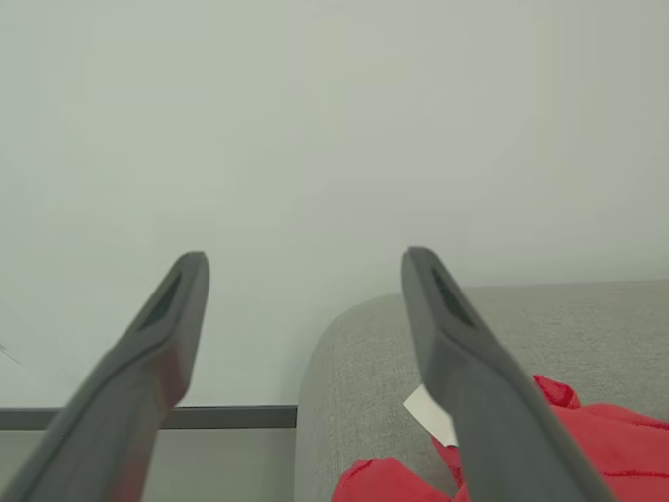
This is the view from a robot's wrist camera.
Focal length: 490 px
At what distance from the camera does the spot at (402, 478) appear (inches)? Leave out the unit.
9.6
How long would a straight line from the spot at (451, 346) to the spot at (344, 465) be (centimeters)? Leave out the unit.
27.1
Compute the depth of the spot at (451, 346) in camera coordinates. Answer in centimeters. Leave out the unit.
8.3
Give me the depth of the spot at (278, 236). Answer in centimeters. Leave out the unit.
56.6
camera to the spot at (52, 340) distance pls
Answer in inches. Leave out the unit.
25.5
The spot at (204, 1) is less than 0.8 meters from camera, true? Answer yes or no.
yes
